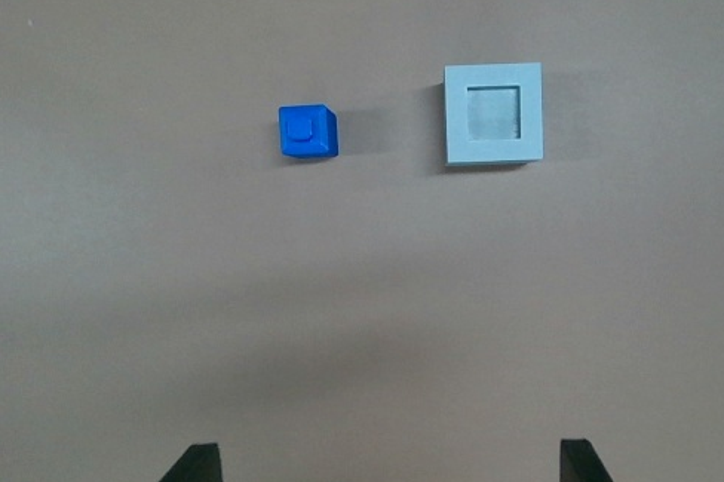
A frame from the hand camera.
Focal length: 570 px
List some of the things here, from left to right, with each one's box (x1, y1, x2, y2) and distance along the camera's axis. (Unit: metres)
- blue cube: [279, 104, 338, 159]; 0.541 m
- light blue square block: [445, 62, 543, 166]; 0.544 m

